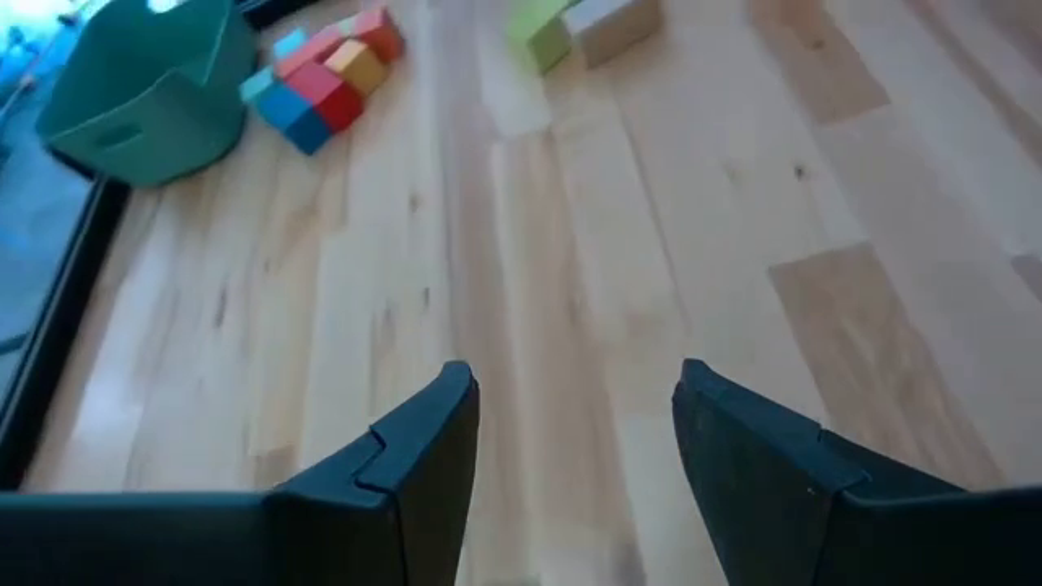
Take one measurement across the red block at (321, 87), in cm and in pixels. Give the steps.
Physical size ~ 6.5 cm
Opposite edges: (299, 66), (354, 120)
Apparent size = sqrt((354 - 299)**2 + (120 - 66)**2) = 77 px
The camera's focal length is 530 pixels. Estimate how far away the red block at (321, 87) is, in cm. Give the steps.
Depth = focal length * physical size / apparent size = 530 * 6.5 / 77 = 44.7 cm
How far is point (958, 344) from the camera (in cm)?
21.1
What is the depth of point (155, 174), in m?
0.462
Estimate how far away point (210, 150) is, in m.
0.452
